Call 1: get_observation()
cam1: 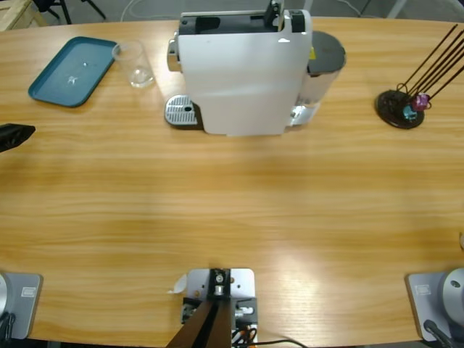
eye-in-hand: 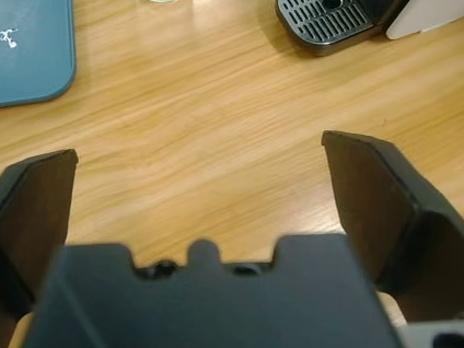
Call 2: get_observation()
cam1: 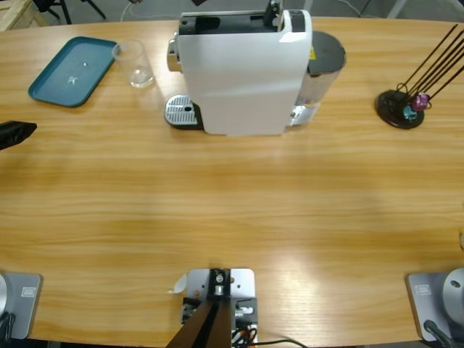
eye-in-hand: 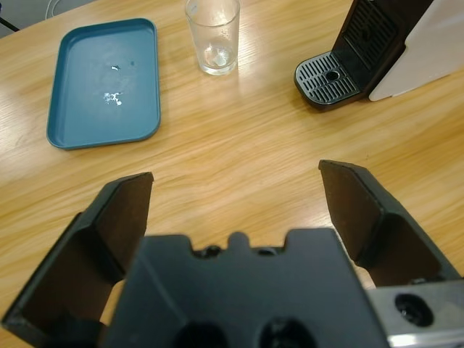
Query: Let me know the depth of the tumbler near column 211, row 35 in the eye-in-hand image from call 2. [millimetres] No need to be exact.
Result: The tumbler near column 211, row 35 in the eye-in-hand image from call 2 has a depth from the camera of 281 mm.
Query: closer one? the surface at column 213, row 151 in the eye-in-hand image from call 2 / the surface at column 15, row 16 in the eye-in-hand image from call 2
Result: Depth-wise, of the surface at column 213, row 151 in the eye-in-hand image from call 2 and the surface at column 15, row 16 in the eye-in-hand image from call 2, the nearer is the surface at column 213, row 151 in the eye-in-hand image from call 2.
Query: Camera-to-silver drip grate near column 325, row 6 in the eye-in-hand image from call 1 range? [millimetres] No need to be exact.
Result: The picture puts the silver drip grate near column 325, row 6 in the eye-in-hand image from call 1 at a depth of 336 mm.
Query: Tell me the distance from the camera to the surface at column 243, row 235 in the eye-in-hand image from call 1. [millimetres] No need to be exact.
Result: The picture puts the surface at column 243, row 235 in the eye-in-hand image from call 1 at a depth of 288 mm.
